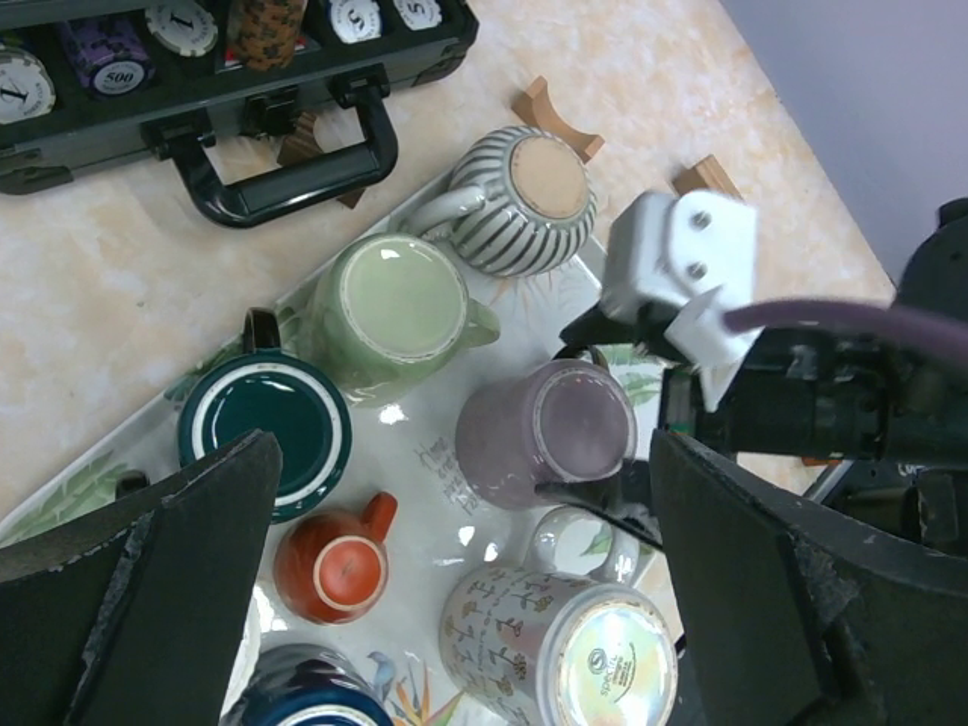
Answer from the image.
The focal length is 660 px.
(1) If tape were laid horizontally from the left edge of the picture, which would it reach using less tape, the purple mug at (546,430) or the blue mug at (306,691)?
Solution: The blue mug
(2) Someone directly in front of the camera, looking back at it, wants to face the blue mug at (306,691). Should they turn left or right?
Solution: Right
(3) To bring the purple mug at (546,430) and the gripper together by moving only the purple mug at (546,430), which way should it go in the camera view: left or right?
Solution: Left
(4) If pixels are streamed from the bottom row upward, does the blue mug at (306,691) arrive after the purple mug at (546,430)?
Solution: No
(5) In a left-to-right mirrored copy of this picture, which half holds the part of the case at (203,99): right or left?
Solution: Right
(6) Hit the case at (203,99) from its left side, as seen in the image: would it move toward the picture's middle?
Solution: Yes
